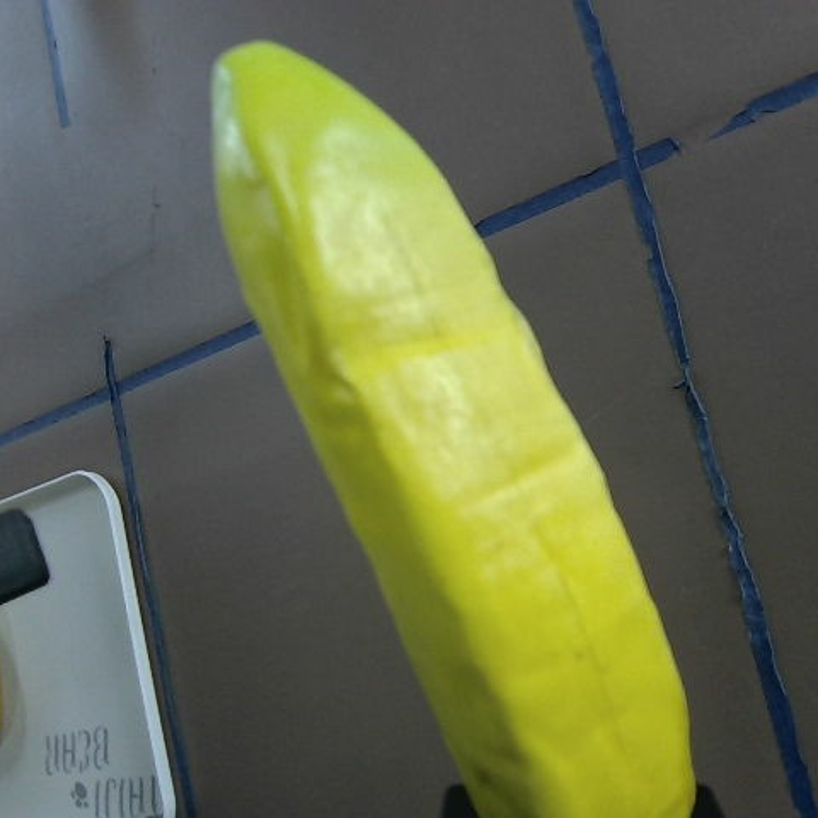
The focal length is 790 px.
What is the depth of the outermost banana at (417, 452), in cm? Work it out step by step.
Actual size ~ 4.3 cm
Edge pixels: (336, 489), (555, 390)
Size in pixels = sqrt((555 - 336)**2 + (489 - 390)**2) = 240 px
Distance = focal length * actual size / size in pixels = 790 * 4.3 / 240 = 14.2 cm
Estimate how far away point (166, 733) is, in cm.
54.2
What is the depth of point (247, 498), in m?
0.507
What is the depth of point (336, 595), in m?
0.474
